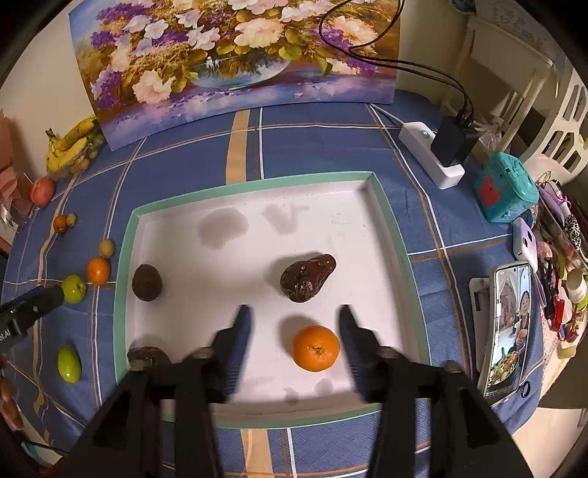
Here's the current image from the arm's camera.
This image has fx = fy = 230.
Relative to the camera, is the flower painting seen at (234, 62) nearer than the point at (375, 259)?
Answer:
No.
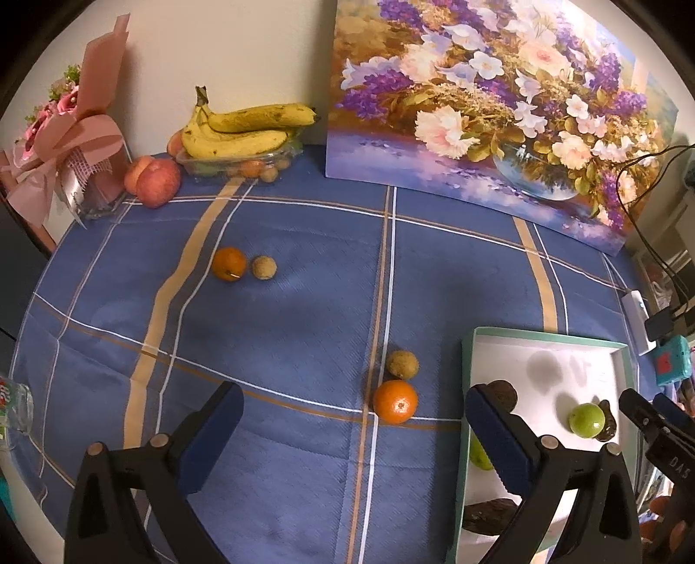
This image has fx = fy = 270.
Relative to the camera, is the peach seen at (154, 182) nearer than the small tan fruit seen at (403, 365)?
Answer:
No.
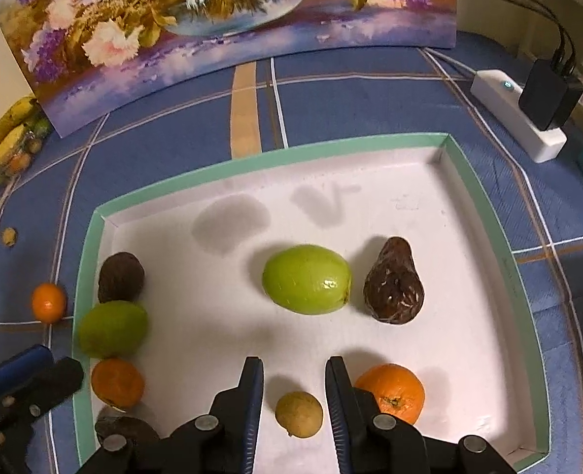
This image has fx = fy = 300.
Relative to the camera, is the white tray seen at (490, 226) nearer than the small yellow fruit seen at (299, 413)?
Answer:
No.
